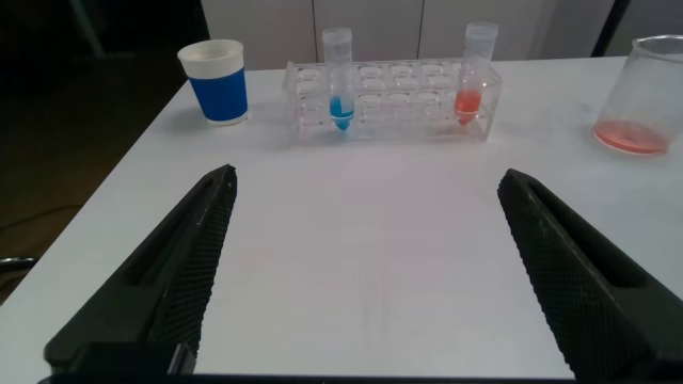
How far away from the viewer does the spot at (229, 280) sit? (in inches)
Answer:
11.0 inches.
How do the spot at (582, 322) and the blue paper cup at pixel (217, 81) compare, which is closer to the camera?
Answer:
The spot at (582, 322).
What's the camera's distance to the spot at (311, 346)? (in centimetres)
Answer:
23.6 centimetres.
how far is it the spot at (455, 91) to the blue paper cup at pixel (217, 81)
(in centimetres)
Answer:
28.2 centimetres.
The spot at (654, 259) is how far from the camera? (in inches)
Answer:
10.9 inches.
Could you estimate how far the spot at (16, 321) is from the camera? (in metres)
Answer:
0.259 metres.
